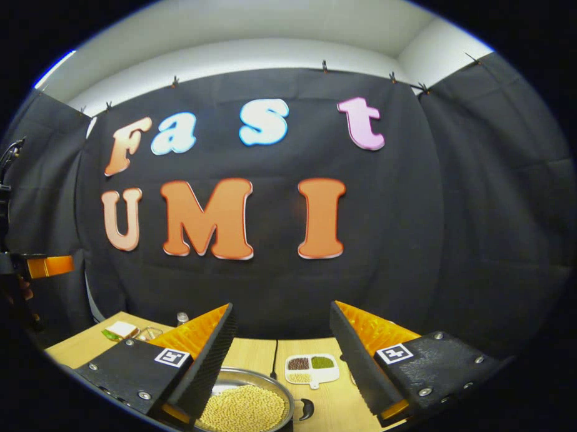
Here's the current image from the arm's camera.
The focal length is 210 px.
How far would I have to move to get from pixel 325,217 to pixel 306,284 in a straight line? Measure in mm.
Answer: approximately 275 millimetres
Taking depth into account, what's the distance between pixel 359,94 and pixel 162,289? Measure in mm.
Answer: approximately 1267 millimetres
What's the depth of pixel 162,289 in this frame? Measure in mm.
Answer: approximately 643 millimetres
